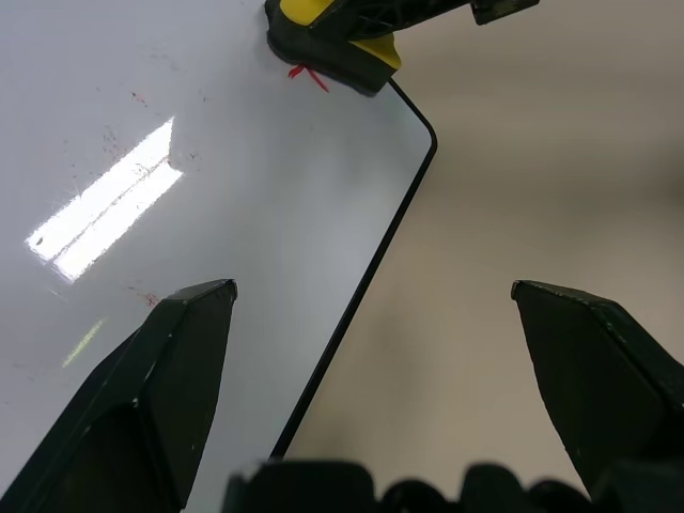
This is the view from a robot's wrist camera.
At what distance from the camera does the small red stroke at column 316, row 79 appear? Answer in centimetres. around 20.2 centimetres
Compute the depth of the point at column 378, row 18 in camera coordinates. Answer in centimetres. around 17.1 centimetres
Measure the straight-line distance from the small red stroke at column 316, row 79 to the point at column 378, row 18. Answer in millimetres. around 43 millimetres
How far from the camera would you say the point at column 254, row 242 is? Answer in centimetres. around 16.2 centimetres
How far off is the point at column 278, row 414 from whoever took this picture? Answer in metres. around 0.150 metres
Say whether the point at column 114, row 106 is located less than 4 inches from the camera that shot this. no
